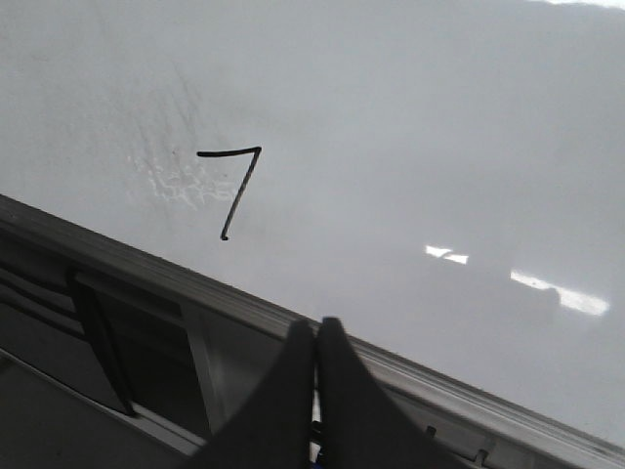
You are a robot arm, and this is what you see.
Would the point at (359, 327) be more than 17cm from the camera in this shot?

yes

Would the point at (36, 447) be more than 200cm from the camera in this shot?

no

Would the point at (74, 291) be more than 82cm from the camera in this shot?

no

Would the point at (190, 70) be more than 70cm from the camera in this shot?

no

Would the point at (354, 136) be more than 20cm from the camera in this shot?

yes

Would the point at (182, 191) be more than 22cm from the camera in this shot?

yes

